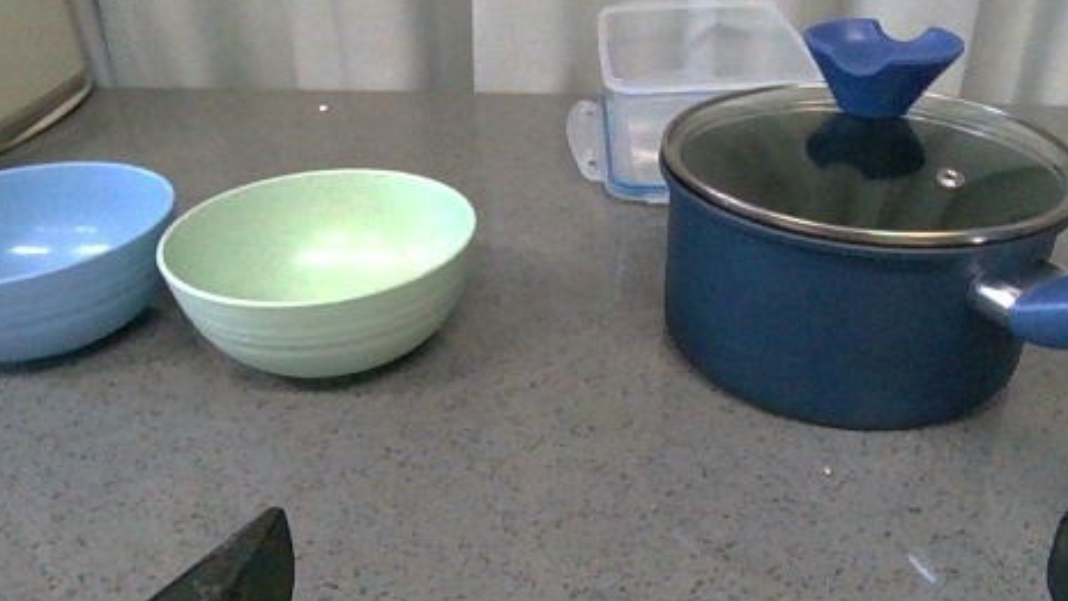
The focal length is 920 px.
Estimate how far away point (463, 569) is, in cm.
29.9
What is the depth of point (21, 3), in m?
0.64
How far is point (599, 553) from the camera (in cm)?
30.5
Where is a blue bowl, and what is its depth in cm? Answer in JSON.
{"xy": [8, 295], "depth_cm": 35.8}
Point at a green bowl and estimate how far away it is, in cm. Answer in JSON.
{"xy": [309, 272], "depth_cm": 44.9}
